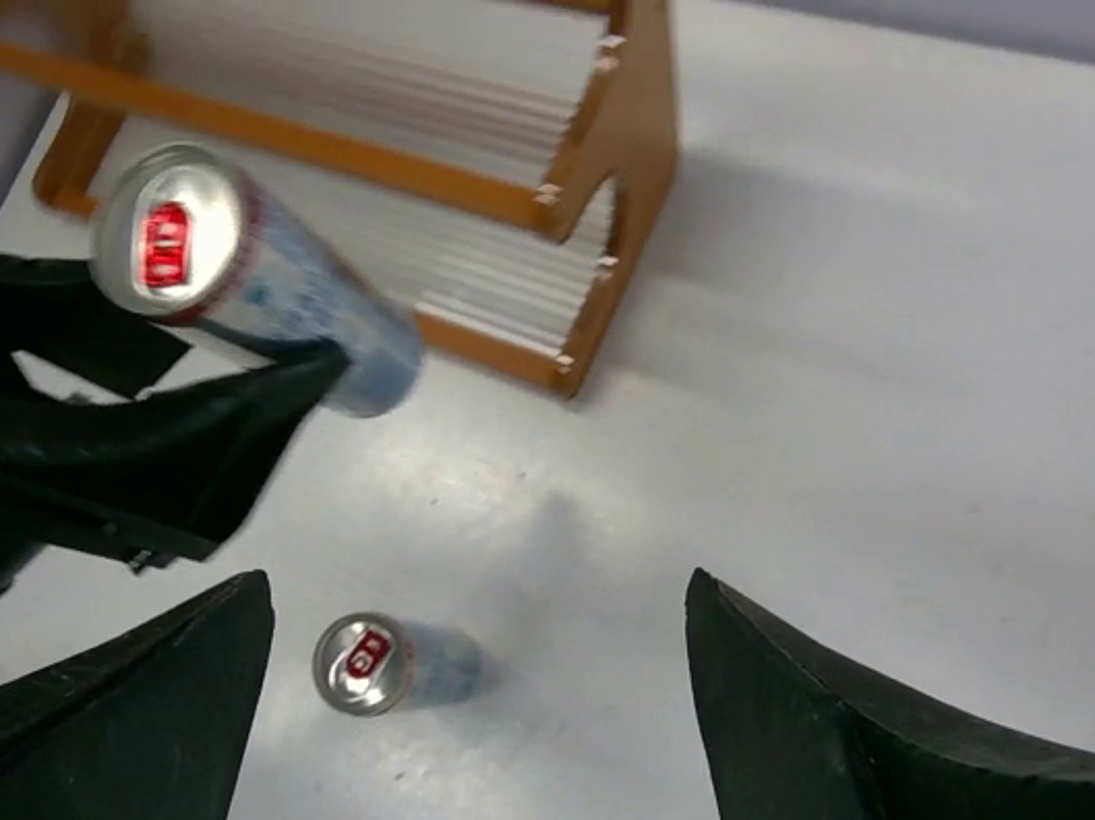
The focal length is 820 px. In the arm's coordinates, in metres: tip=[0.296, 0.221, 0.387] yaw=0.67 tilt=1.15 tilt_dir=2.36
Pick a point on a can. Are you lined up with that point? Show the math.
Can: pixel (193, 247)
Where the gripper would land if lowered vertically: (661, 671)
Error right in the picture ≈ -0.093 m
Error up in the picture ≈ 0.103 m
Picture right, in the arm's axes = (cos(yaw), sin(yaw)) = (cos(0.67), sin(0.67)) = (0.784, 0.621)
Picture up, in the arm's axes = (-sin(yaw), cos(yaw)) = (-0.621, 0.784)
Move = error right * picture right + error up * picture up = -0.093 * (0.784, 0.621) + 0.103 * (-0.621, 0.784) = (-0.137, 0.023) m
Goal = tip + move = (0.296, 0.221) + (-0.137, 0.023) = (0.159, 0.244) m
Distance to move = sqrt((-0.137)^2 + 0.023^2) = 0.139 m
Lined up (within 0.02 m)? 0.139 >= 0.02, so no
